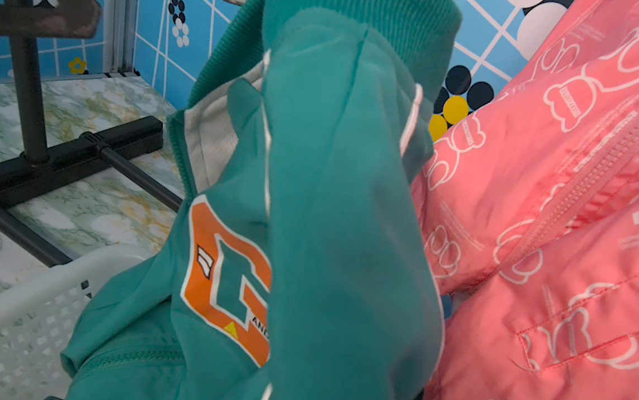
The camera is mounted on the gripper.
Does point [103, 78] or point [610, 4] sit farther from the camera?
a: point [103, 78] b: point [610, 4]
a: point [103, 78]

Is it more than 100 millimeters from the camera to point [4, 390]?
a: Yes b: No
a: Yes

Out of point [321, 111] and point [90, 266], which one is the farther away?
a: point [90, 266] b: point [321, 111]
a: point [90, 266]

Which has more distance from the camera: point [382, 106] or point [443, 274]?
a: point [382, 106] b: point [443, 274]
b: point [443, 274]

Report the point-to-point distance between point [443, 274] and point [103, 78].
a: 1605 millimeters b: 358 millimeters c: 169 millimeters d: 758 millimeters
d: 758 millimeters

